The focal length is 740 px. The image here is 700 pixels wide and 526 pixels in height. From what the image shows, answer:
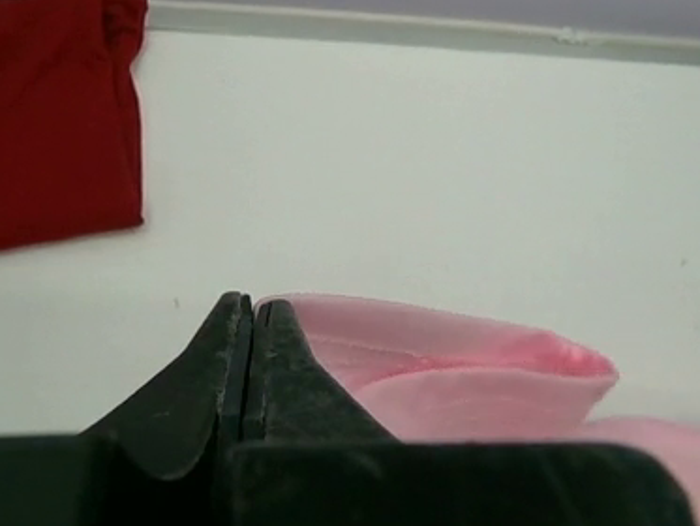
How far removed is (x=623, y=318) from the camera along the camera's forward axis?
52.4cm

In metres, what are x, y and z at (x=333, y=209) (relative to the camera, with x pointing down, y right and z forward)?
(-0.039, -0.013, 0.532)

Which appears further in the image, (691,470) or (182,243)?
(182,243)

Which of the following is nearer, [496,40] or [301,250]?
[301,250]

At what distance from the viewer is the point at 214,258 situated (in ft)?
1.649

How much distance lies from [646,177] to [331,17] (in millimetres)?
286

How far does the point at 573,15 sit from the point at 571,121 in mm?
109

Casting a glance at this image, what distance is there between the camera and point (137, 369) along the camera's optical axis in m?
0.460

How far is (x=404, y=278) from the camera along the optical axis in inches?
20.26

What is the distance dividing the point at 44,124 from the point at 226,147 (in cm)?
13.2

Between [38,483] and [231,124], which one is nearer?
[38,483]

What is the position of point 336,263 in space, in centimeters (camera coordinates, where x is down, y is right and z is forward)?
(0.0, -1.0, 51.3)

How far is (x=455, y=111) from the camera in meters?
0.588

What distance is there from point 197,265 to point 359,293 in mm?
112

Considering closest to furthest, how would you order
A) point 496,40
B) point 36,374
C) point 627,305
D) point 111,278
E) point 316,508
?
point 316,508
point 36,374
point 111,278
point 627,305
point 496,40

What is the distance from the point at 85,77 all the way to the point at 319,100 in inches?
7.07

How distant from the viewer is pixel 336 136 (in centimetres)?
56.2

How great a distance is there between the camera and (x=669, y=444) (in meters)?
0.475

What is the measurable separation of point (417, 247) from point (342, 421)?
1.466 feet

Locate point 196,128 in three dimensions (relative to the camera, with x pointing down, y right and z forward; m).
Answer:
(-0.102, -0.117, 0.548)

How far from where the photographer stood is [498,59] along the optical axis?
0.619 meters

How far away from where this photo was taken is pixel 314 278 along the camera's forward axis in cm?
50.5

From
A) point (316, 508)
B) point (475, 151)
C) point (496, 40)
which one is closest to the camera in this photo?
point (316, 508)
